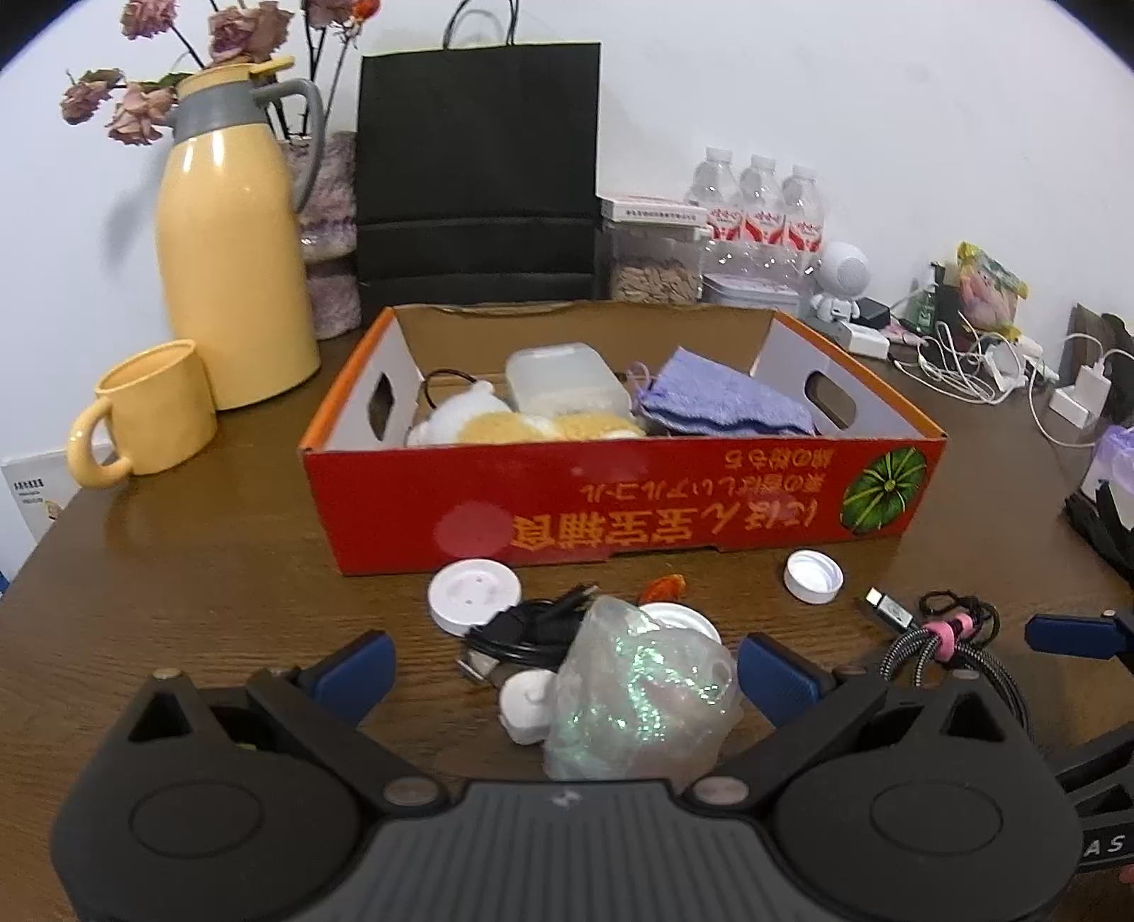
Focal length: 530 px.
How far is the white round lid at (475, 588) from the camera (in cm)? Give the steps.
True size: about 4.2 cm
Opposite edges: (430, 614), (511, 569)
Size in pixels = sqrt((511 - 430)^2 + (614 - 569)^2) = 93 px
Depth = focal length * true size / size in pixels = 530 * 4.2 / 93 = 23.9 cm
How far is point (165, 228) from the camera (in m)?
0.289
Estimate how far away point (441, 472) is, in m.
0.210
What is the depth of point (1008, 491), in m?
0.336
